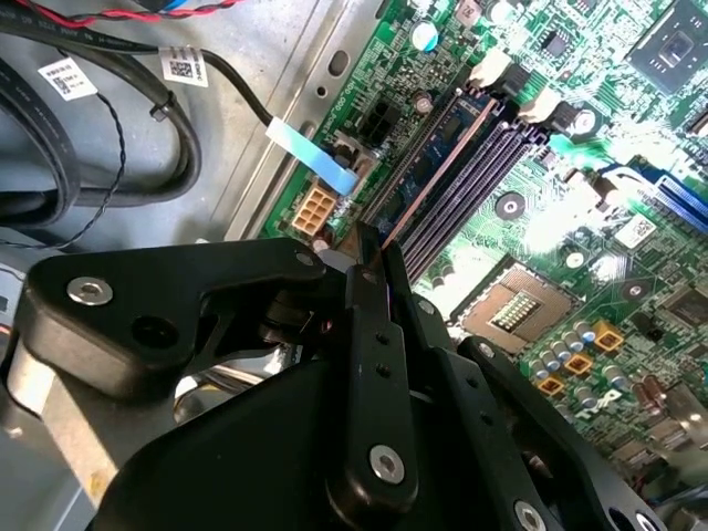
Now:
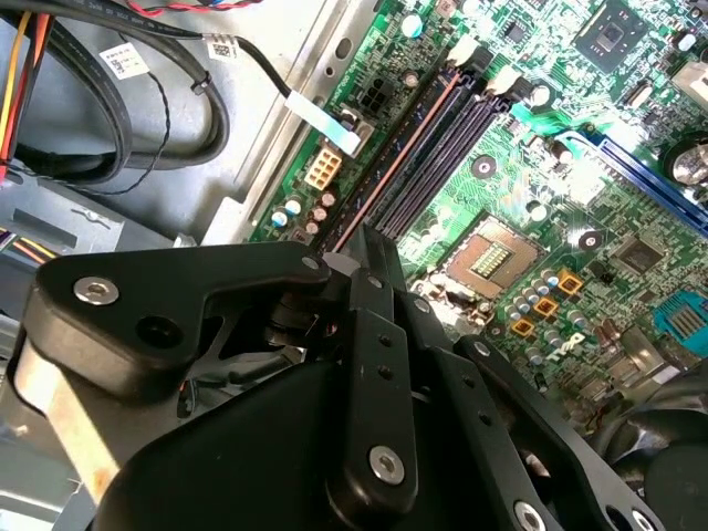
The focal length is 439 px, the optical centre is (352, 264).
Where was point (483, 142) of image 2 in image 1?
[511, 177]
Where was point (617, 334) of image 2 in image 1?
[663, 395]
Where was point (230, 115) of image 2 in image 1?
[202, 142]
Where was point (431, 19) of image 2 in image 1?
[450, 27]
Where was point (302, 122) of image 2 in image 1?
[287, 154]
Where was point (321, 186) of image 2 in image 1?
[312, 231]
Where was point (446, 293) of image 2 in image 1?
hidden
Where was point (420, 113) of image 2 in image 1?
[436, 144]
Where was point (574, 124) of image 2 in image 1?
[624, 156]
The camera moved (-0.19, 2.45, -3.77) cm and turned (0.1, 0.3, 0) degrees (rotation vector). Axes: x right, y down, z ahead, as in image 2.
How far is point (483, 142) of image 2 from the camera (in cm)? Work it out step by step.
In image 1: (511, 177)
Lens distortion: small
Corrected for the turn = (511, 177) rotated by (-0.1, -0.3, 0) degrees = (508, 178)
Shift in y = 178 - 142 = 36 px
Pixels from centre = 178 - 264 = -86 px
Depth = (focal length × move down - pixels from centre × move ahead) / shift = (439 × 2.45 - (-86) × (-3.77)) / 36 = (1075.55 - 324.22) / 36 = 751.33 / 36 = 20.9 cm
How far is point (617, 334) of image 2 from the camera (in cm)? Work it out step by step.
In image 1: (663, 395)
Lens distortion: small
Corrected for the turn = (663, 395) rotated by (-0.1, -0.3, 0) degrees = (660, 395)
Shift in y = 395 - 334 = 61 px
Pixels from centre = 395 - 264 = 131 px
Depth = (focal length × move down - pixels from centre × move ahead) / shift = (439 × 2.45 - 131 × (-3.77)) / 61 = (1075.55 - (-493.87)) / 61 = 1569.42 / 61 = 25.7 cm
